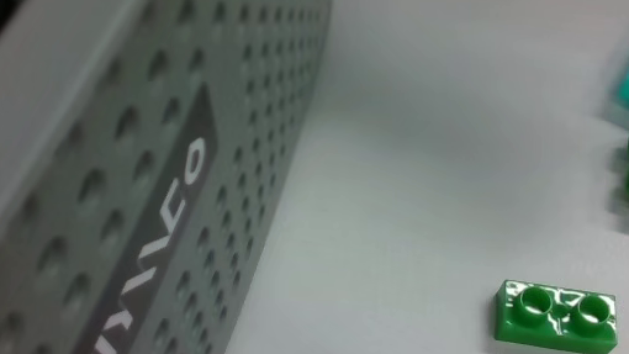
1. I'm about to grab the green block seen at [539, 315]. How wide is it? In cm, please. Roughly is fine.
Approx. 2 centimetres
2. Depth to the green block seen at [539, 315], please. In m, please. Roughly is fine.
Approx. 0.21 metres
